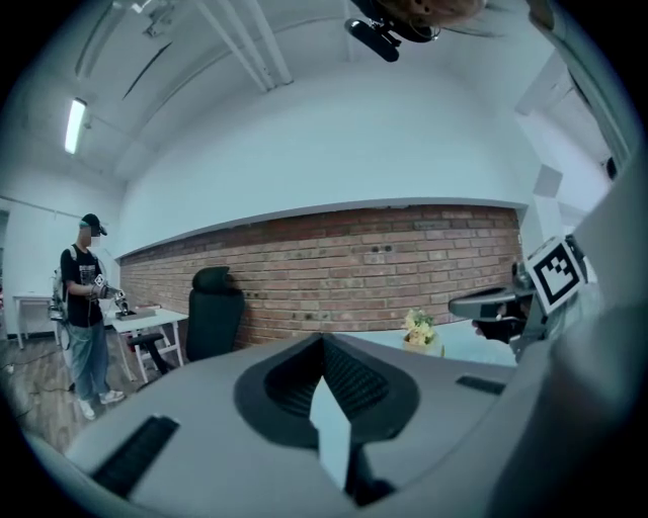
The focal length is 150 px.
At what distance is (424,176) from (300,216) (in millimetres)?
723

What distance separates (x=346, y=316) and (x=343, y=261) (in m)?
0.30

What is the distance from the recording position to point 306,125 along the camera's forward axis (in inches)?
31.76

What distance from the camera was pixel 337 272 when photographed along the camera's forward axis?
82.3cm

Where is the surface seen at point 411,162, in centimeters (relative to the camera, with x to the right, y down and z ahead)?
(46.6, -50.5, 65.8)

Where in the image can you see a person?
(87,304)

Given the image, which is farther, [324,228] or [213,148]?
[213,148]

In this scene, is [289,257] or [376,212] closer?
[376,212]

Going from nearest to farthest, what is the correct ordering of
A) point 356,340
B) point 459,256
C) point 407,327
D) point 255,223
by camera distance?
point 356,340, point 407,327, point 459,256, point 255,223

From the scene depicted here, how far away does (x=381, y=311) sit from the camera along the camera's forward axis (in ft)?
2.48

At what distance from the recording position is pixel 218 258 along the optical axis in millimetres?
999

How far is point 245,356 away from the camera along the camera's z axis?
6.8 centimetres

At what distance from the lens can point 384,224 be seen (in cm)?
79.8

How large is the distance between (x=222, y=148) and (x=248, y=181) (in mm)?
559

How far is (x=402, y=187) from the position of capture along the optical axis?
66.1cm

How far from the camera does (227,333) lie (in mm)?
740

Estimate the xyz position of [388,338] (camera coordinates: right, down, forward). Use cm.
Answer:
(31.4, 38.6, 65.0)

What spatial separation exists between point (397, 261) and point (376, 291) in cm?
19.9
